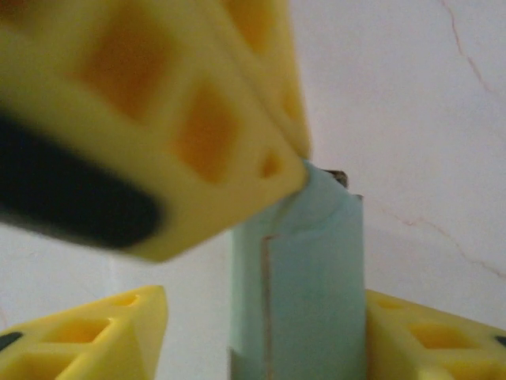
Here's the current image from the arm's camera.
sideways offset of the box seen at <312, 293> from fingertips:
Right 12 mm.
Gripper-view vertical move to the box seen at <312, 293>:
Up.
